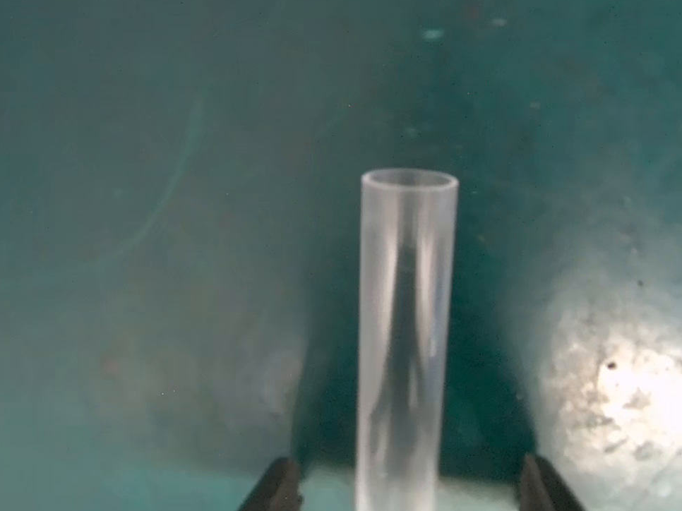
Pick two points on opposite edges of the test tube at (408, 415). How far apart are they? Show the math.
Physical span ≈ 1.5 cm
Endpoints: (357, 414), (441, 416)
Span in the image = sqrt((441 - 357)^2 + (416 - 414)^2) = 84 px
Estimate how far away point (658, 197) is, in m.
0.07
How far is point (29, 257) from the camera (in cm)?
8.6
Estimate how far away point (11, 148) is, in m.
0.08
